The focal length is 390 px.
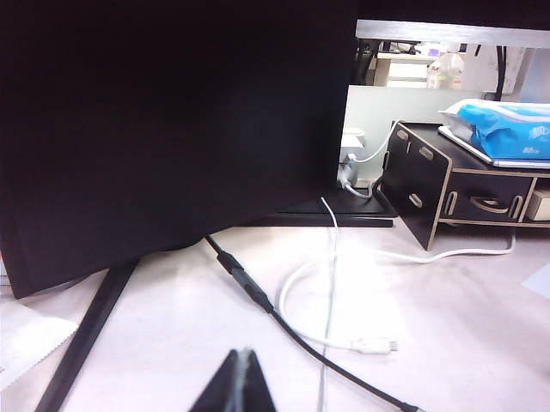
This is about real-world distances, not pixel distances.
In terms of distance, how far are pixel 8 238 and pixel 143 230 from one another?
103 millimetres

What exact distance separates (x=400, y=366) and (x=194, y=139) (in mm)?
260

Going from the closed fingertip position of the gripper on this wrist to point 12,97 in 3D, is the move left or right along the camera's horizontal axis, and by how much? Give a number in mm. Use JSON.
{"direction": "left", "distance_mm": 165}

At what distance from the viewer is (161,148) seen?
0.33m

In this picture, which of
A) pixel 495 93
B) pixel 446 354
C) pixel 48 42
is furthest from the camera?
pixel 495 93

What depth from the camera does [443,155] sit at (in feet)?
1.46

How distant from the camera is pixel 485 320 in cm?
37.5

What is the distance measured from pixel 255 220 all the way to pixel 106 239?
0.710 feet

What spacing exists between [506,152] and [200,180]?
1.120 ft

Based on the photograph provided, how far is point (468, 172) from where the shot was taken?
440 mm

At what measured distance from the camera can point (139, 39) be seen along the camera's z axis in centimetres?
28.9

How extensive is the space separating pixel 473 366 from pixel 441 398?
51 mm

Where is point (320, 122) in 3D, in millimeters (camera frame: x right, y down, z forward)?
(44, -98, 449)

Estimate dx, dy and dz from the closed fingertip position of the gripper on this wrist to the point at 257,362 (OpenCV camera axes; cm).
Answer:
(-1.1, 8.7, 21.9)

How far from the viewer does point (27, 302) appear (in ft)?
1.17

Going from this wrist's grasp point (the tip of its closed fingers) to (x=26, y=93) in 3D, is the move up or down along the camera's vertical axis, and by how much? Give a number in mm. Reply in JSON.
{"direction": "up", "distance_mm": 112}

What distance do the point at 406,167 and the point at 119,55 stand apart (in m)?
0.40

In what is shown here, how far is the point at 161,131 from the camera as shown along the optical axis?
0.33 meters

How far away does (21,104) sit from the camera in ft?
0.84

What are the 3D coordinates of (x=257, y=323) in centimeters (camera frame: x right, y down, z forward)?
(-2.3, 10.6, 35.5)

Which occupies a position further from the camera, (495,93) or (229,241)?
(495,93)

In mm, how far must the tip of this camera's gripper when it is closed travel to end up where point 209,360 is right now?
239

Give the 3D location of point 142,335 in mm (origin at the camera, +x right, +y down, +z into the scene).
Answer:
(-119, 109, 334)

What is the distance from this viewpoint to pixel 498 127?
1.434ft

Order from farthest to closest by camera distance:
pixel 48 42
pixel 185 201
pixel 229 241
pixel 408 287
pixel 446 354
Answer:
pixel 229 241, pixel 408 287, pixel 185 201, pixel 446 354, pixel 48 42

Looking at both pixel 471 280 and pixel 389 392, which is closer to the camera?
pixel 389 392

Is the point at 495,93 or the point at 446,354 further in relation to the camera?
the point at 495,93
